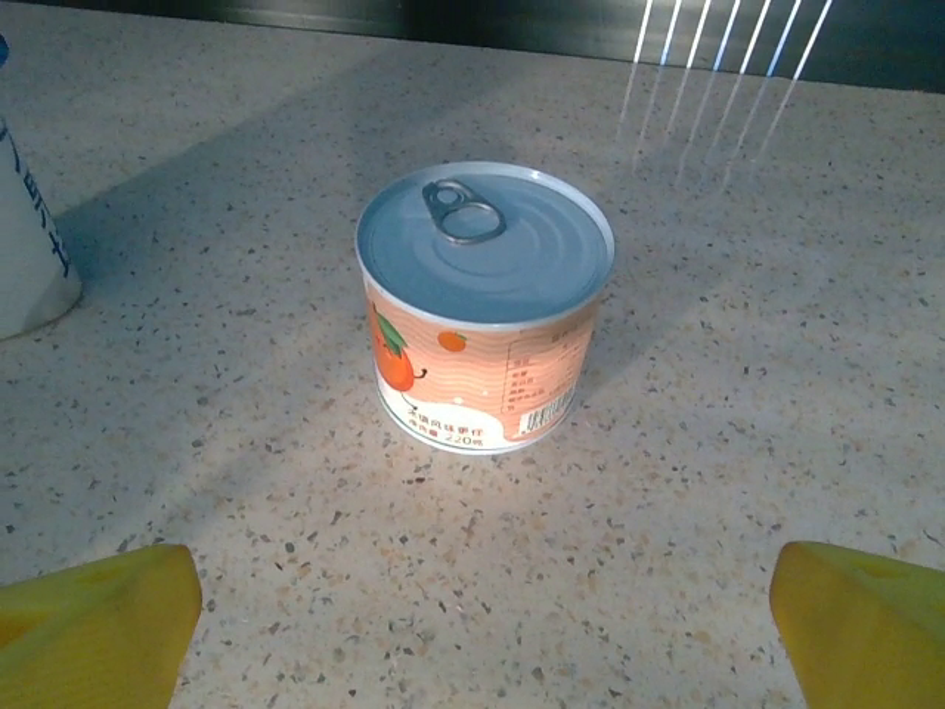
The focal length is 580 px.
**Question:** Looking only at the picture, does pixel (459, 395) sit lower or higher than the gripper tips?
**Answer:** In the picture, pixel (459, 395) appears higher than the gripper tips.

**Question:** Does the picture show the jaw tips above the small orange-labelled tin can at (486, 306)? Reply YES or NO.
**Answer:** NO.

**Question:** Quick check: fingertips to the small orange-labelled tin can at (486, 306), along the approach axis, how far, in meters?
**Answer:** About 0.071 meters, forward only.

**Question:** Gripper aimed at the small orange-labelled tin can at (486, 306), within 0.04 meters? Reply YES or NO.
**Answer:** YES

